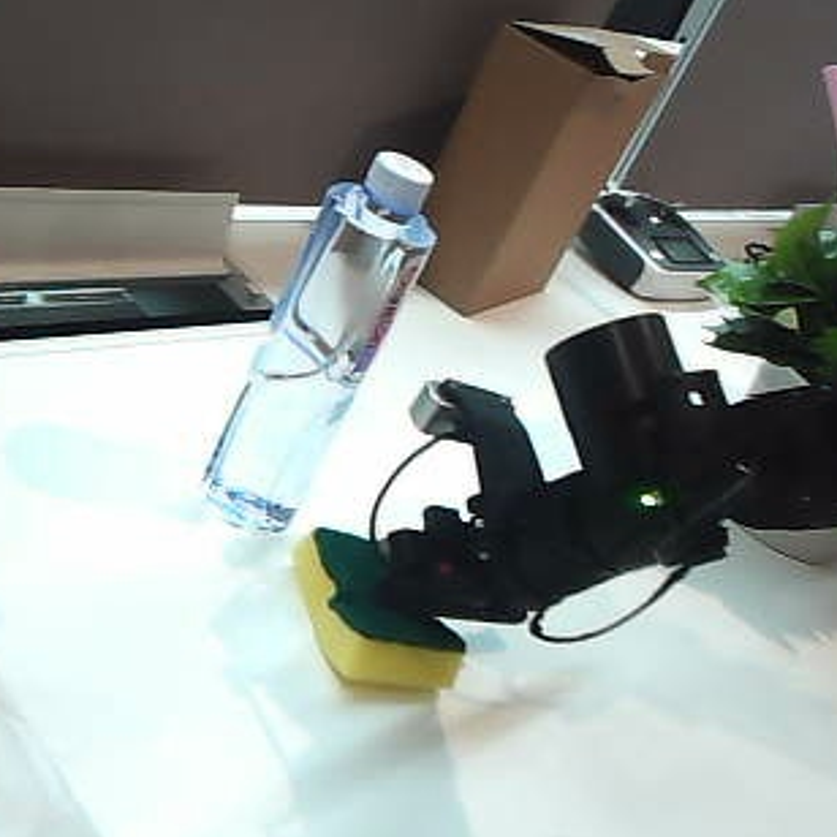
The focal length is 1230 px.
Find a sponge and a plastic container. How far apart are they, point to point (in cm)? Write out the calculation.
Sponge: pixel (373, 642), depth ≈ 62.6 cm
Plastic container: pixel (368, 248), depth ≈ 62.6 cm
Offset in the image plane ≈ 20.1 cm
Depth offset = 62.6 - 62.6 = 0.0 cm
Straight-line distance = √(offset in the image plane² + depth offset²) = √(20.1² + 0.0²) = 20.1 cm
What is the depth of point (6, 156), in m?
0.851
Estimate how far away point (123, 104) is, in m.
0.884
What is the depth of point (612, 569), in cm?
59.2
